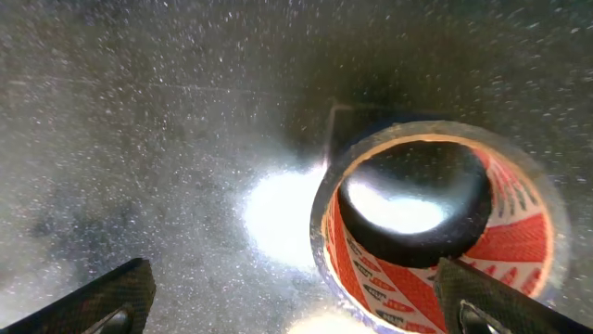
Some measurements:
How far in the gripper's pointing direction does the tape roll at column 520, row 250 lie beyond the fingertips? Use centimeters. 1.8
For alignment with the tape roll at column 520, row 250, is a left correction of the hand required? no
